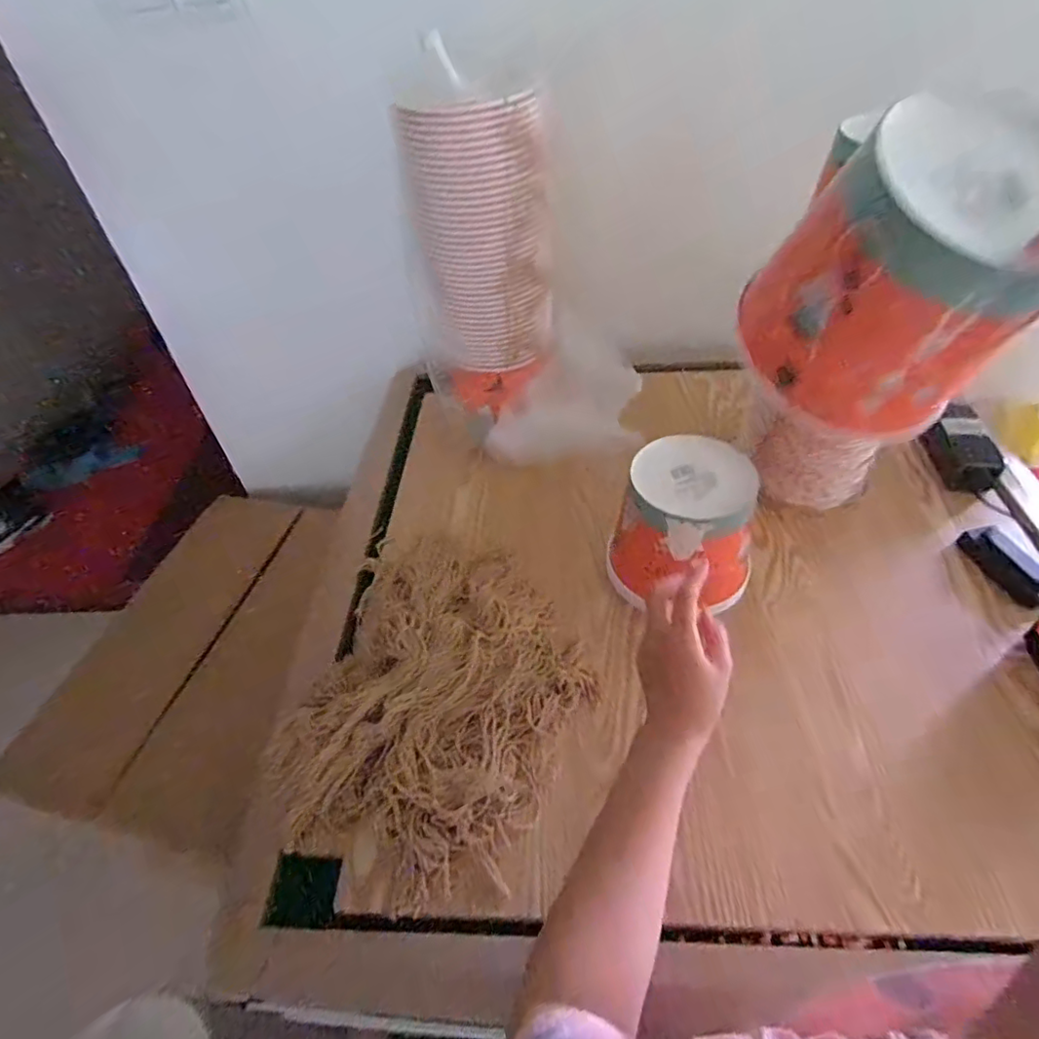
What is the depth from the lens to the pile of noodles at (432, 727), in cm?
60.9
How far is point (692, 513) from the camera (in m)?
0.581
